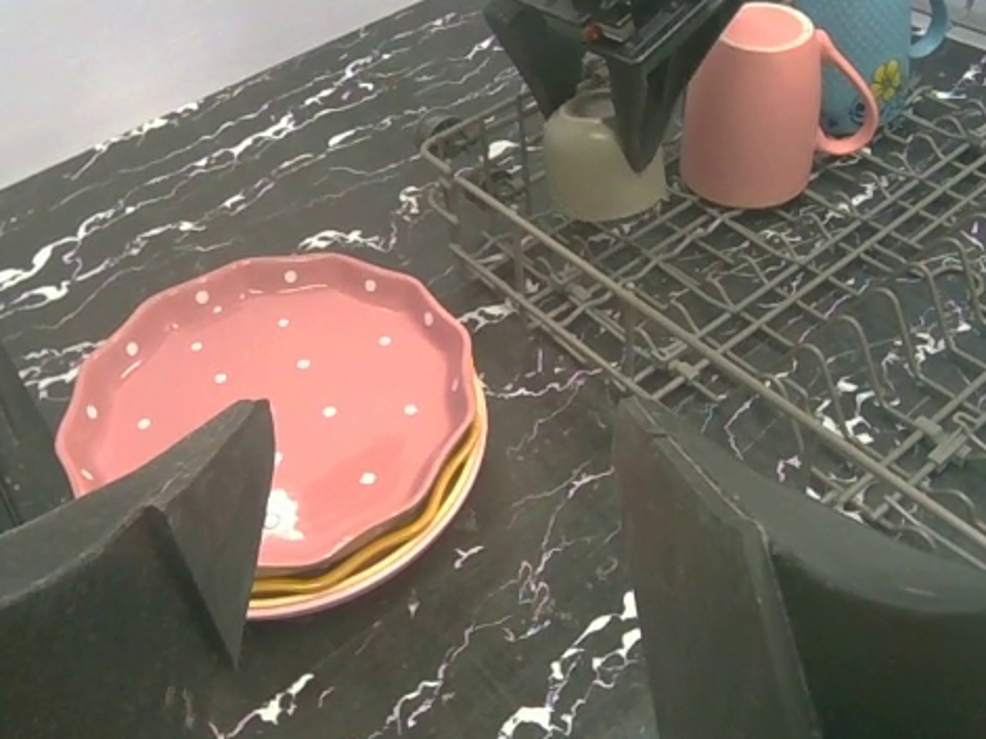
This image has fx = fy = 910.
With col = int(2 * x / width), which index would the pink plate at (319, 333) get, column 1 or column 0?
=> column 0
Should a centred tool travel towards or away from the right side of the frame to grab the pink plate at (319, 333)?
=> away from
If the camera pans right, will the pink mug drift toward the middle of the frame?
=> yes
